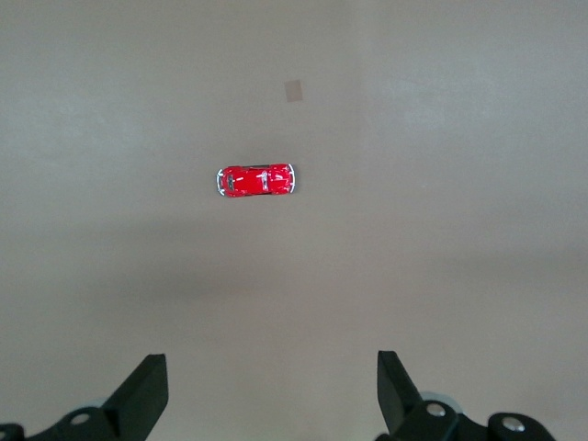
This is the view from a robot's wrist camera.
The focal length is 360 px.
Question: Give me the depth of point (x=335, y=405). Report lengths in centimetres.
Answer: Seen from the camera, point (x=335, y=405) lies at a depth of 63 cm.

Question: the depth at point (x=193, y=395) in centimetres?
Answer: The camera's distance to point (x=193, y=395) comes out to 63 cm.

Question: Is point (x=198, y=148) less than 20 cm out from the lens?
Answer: No.

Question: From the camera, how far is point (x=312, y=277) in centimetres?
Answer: Seen from the camera, point (x=312, y=277) lies at a depth of 58 cm.

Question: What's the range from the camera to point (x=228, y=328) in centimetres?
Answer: The z-distance from the camera to point (x=228, y=328) is 60 cm.

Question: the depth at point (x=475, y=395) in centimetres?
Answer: Looking through the camera, point (x=475, y=395) is about 62 cm away.

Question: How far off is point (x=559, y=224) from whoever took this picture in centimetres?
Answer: Along the camera's viewing axis, point (x=559, y=224) is 56 cm out.

